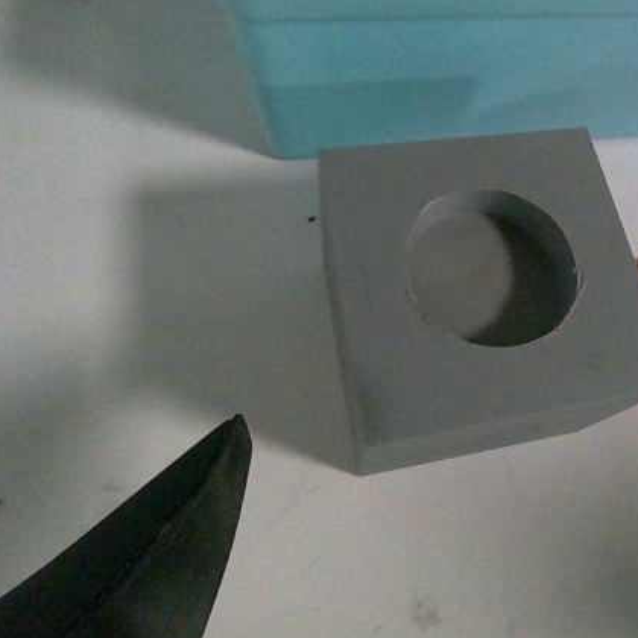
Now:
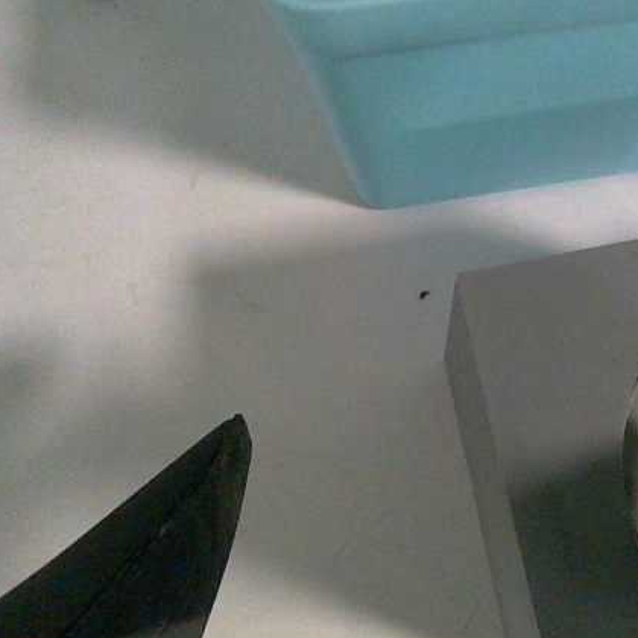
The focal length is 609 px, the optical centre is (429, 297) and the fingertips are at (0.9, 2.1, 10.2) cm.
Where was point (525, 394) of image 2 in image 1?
[353, 215]
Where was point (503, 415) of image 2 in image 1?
[338, 226]
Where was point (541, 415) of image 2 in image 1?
[361, 227]
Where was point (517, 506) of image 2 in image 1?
[343, 276]
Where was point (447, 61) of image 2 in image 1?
[324, 34]
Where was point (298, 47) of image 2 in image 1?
[229, 16]
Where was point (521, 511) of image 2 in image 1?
[345, 278]
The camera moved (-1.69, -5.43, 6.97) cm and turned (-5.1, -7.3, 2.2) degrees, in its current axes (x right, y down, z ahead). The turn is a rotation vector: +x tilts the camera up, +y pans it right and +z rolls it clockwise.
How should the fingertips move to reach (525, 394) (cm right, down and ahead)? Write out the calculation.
In image 1: (353, 215)
Lens distortion: small
Corrected for the turn = (353, 215) rotated by (5.1, 7.3, -2.2) degrees = (426, 161)
Parallax in y = 161 - 394 = -233 px
Pixels from centre = 161 - 297 = -136 px
Depth = (focal length * move down - pixels from centre * move ahead) / parallax = (609 * (-5.43) - (-136) * 6.97) / (-233) = (-3306.87 - (-947.92)) / (-233) = -2358.95 / (-233) = 10.1 cm
Right of the camera = (x - centre x) * depth / focal length = (525 - 429) * 10.1 / 609 = 1.6 cm
Down from the camera = (y - centre y) * depth / focal length = (394 - 297) * 10.1 / 609 = 1.6 cm
From the fingertips = (right, down, depth) - fingertips = (1.6, 1.6, 10.1) - (0.9, 2.1, 10.2) = (0.7, -0.5, -0.1) cm
Is that point where the fingertips would close? yes
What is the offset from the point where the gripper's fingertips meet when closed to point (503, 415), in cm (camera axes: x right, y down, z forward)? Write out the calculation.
In image 1: (338, 226)
Lens distortion: small
Corrected for the turn = (338, 226) rotated by (5.1, 7.3, -2.2) degrees = (412, 173)
Parallax in y = 173 - 415 = -242 px
Pixels from centre = 173 - 297 = -124 px
Depth = (focal length * move down - pixels from centre * move ahead) / parallax = (609 * (-5.43) - (-124) * 6.97) / (-242) = (-3306.87 - (-864.28)) / (-242) = -2442.59 / (-242) = 10.1 cm
Right of the camera = (x - centre x) * depth / focal length = (503 - 429) * 10.1 / 609 = 1.2 cm
Down from the camera = (y - centre y) * depth / focal length = (415 - 297) * 10.1 / 609 = 2.0 cm
From the fingertips = (right, down, depth) - fingertips = (1.2, 2.0, 10.1) - (0.9, 2.1, 10.2) = (0.3, -0.1, -0.1) cm
Is that point where the fingertips would close? yes
